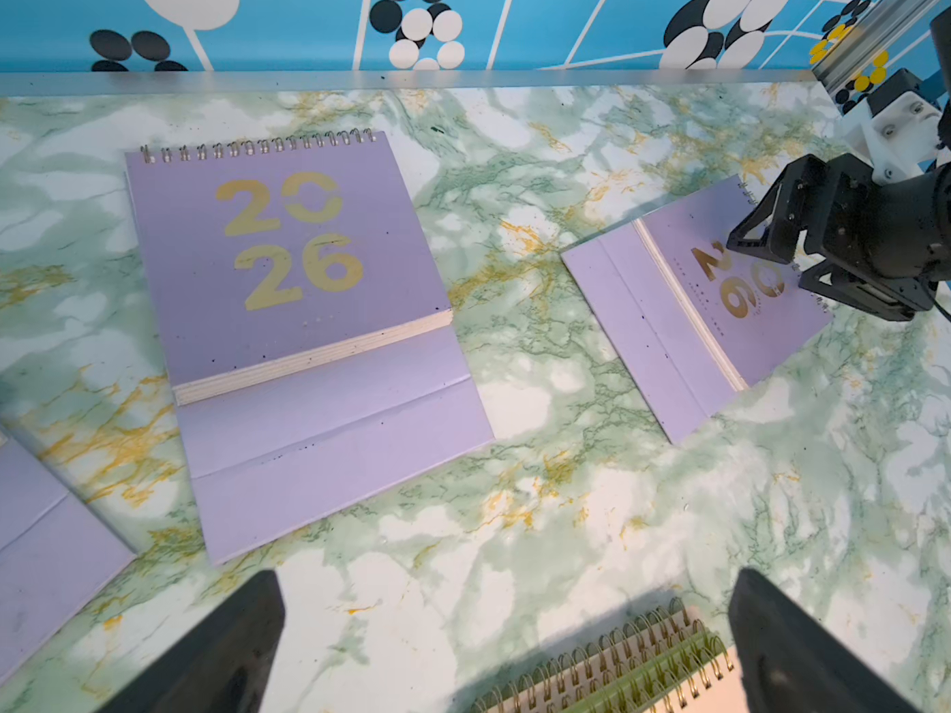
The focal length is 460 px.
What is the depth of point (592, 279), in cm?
34.4
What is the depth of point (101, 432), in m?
0.22
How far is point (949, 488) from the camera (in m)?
0.40
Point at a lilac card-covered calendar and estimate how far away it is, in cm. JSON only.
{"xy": [705, 315], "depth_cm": 37.3}
